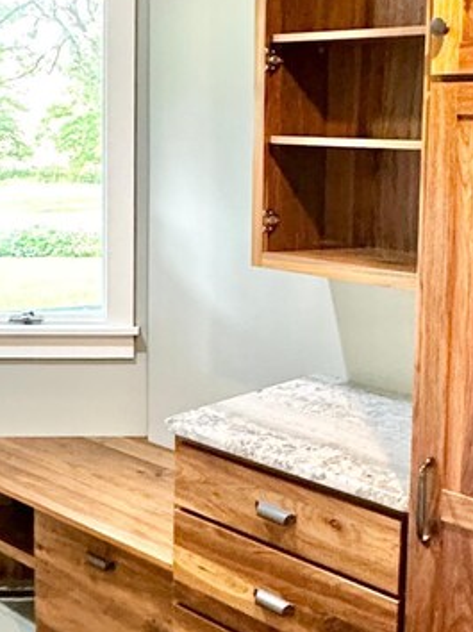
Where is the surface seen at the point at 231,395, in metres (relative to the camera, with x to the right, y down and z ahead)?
(-0.01, 0.24, 2.90)

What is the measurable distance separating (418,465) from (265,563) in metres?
0.52

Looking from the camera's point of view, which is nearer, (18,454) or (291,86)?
(291,86)

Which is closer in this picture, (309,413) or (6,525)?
(309,413)

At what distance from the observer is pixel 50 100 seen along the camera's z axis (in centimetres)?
307

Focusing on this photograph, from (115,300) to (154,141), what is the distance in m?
0.55

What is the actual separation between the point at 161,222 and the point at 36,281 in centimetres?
51

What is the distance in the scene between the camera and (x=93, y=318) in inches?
126

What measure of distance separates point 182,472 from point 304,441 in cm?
33

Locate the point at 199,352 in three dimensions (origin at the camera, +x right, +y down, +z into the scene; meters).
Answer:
(-0.12, 0.11, 2.99)

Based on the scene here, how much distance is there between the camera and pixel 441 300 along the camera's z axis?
1.65 metres

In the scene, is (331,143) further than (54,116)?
No

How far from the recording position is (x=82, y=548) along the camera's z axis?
8.81 ft

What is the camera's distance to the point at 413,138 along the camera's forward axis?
2.27 meters

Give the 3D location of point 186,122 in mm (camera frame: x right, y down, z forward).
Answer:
(-156, -615, 2894)

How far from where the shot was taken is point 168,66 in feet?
9.57

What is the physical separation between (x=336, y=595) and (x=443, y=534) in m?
0.33

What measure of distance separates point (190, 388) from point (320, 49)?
1.22 meters

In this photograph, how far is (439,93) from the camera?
1.60 m

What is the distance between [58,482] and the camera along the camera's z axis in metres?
2.87

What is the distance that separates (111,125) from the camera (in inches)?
119
